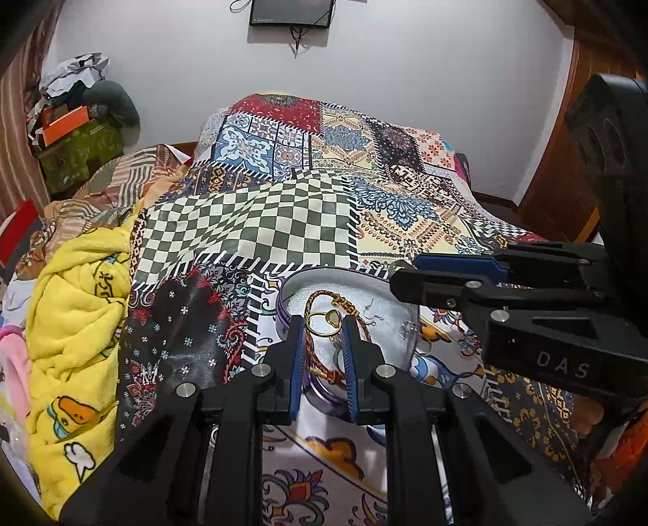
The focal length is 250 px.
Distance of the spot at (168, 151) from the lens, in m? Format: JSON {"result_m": 0.685}
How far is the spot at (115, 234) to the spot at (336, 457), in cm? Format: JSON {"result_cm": 39.9}
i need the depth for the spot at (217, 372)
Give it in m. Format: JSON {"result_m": 0.154}
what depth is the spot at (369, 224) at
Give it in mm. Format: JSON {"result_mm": 256}
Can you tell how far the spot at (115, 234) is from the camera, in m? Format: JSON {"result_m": 0.279}
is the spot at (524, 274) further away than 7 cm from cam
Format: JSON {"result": true}
